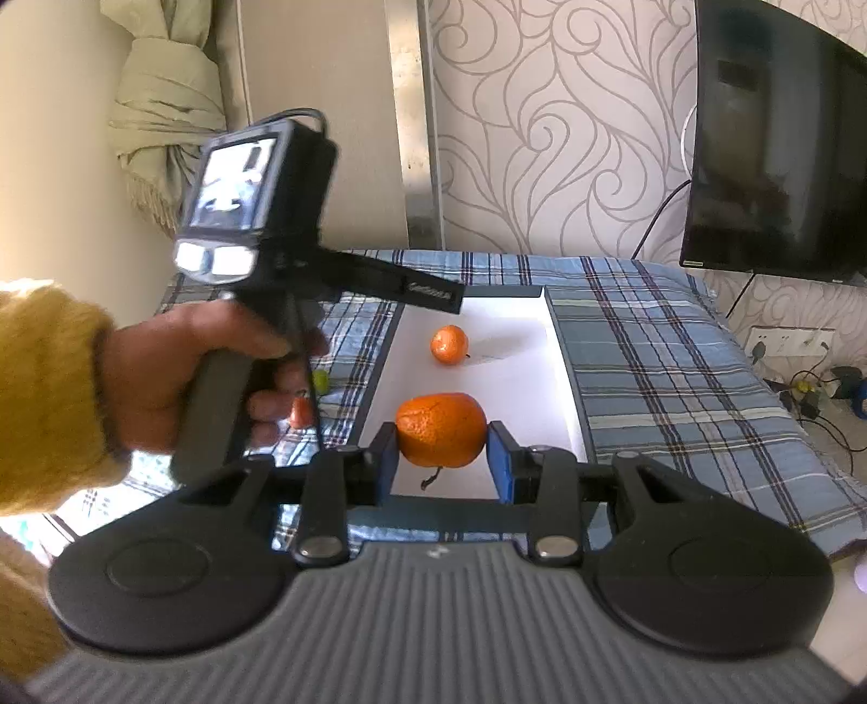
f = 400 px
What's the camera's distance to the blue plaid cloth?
Approximately 364 mm
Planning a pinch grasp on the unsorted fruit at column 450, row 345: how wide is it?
Approximately 38 mm
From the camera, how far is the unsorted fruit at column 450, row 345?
Approximately 397 mm
